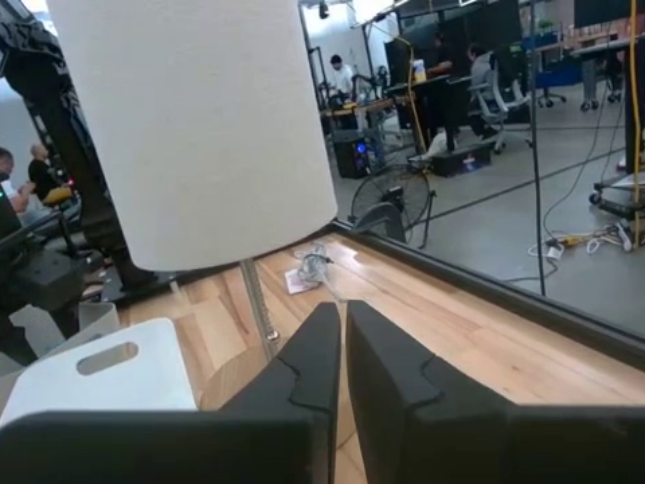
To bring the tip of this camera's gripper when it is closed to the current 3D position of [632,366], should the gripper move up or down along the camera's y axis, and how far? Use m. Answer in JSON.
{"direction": "down", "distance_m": 0.079}

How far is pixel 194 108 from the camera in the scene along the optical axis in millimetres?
236

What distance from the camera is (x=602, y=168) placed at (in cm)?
381.8

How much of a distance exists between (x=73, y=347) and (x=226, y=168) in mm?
329

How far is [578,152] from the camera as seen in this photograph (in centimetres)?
435.1

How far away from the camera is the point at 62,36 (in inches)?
9.62

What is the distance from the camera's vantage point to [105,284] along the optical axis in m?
0.764

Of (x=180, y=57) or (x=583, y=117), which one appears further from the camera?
(x=583, y=117)

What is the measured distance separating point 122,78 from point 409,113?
5190mm

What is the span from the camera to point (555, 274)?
92.89 inches

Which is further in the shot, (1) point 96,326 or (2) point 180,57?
(1) point 96,326

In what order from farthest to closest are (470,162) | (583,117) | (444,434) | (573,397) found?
(583,117) > (470,162) > (573,397) > (444,434)

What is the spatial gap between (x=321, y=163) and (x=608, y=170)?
4223 millimetres

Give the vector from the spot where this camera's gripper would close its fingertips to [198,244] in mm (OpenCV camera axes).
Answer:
(-80, -18, 147)

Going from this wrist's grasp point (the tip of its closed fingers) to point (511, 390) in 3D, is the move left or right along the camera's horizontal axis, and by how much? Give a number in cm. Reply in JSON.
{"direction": "right", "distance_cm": 14.6}

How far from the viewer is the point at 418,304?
1.688 feet

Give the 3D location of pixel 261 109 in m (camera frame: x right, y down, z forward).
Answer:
(-0.035, -0.076, 0.247)

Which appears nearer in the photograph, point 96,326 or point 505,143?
point 96,326

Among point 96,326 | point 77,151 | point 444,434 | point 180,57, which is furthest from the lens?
point 77,151

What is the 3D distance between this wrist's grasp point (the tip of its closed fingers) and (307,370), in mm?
42

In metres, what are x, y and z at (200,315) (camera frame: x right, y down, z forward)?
(-0.175, 0.105, 0.614)

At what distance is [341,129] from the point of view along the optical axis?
5.996m

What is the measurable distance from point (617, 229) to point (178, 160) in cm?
299.1

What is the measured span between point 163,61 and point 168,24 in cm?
1.8

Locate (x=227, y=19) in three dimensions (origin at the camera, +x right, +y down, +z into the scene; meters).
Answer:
(-0.051, -0.119, 0.230)

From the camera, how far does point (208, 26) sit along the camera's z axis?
0.747 ft

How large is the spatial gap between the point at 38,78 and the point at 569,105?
709.3cm
